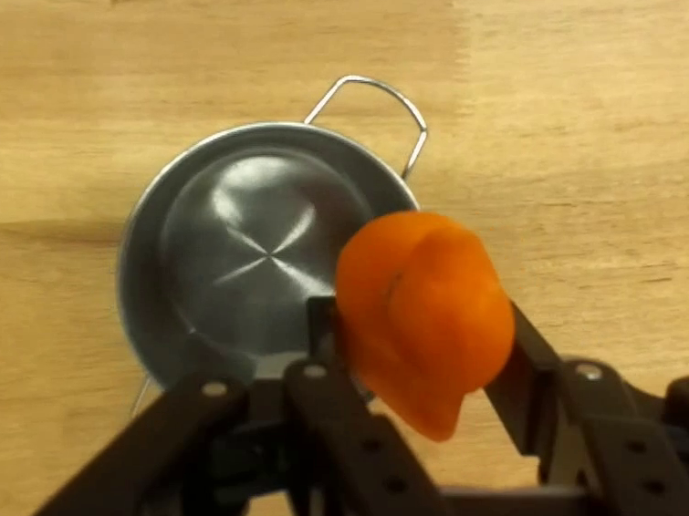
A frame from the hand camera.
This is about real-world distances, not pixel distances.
Between pixel <471, 346> and pixel <82, 231>, the distance is 0.18 m.
In the real scene, the orange rubber duck @ <432, 314> and pixel <650, 67> are separated by 0.19 m, point to point.
The photo places the orange rubber duck @ <432, 314> at a depth of 0.14 m.
From where the picture was taken, pixel <195, 363> is about 0.22 m away.
In camera coordinates, pixel <28, 242> has a depth of 0.25 m.
Of pixel <636, 149> and pixel <471, 346>, nearest the camera position is pixel <471, 346>.
